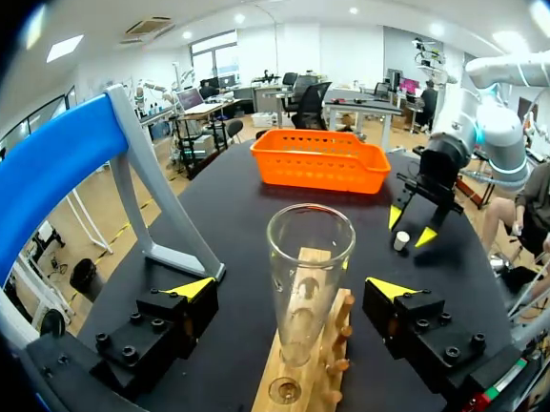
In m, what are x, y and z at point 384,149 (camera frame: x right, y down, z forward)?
(1.013, -0.534, 1.637)

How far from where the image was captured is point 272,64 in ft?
14.001

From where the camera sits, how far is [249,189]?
0.449 m

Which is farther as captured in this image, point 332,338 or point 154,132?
point 154,132

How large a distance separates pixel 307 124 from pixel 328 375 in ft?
5.216

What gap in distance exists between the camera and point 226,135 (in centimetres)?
245.9

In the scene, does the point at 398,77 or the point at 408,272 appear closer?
the point at 408,272

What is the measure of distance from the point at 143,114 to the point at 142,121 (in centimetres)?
50.7

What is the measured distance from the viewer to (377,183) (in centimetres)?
37.4

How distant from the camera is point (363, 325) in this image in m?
0.194

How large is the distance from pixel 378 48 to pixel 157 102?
4.932m

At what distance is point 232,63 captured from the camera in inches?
176.40

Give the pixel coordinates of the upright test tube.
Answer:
(308, 274)

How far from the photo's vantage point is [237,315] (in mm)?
224

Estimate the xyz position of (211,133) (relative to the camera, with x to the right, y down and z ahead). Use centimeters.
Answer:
(-90.9, -102.1, 262.6)

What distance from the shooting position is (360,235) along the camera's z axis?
0.313 metres

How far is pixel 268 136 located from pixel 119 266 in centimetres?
45.0
